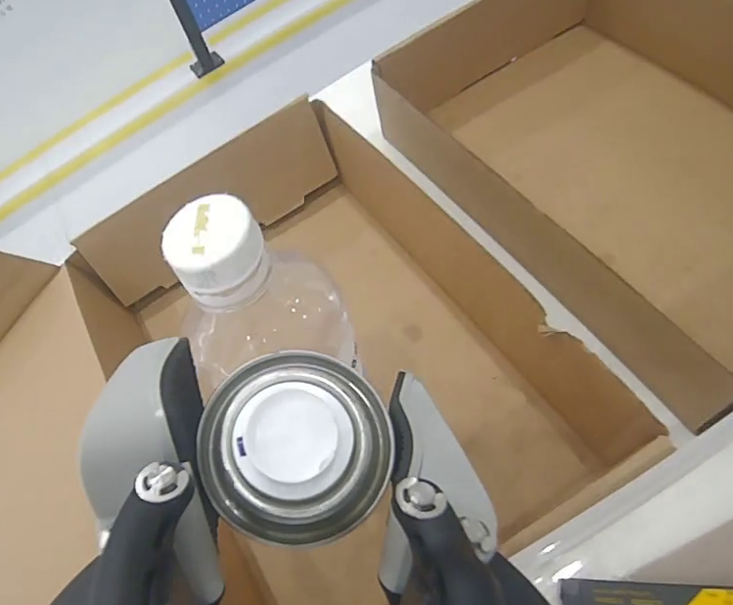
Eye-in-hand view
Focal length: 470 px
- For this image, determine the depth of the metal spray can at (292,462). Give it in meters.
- 0.103 meters
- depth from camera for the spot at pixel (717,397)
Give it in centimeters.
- 23.1 centimeters
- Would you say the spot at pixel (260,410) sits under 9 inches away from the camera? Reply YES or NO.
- YES
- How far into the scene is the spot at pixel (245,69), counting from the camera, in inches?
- 81.3 inches
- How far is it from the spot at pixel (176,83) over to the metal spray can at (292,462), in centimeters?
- 236.2 centimeters
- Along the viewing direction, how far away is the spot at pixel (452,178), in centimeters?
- 35.2 centimeters
